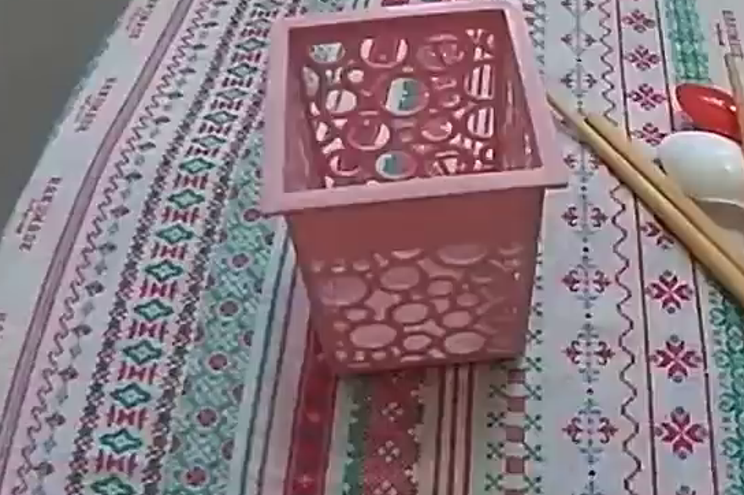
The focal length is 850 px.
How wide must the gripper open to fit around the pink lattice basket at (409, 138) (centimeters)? approx. 7.4 cm
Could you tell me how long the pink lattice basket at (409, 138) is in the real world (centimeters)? approx. 11.7 cm
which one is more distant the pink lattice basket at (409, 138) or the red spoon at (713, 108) the red spoon
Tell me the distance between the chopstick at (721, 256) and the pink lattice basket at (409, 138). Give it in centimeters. approx. 12.6 cm
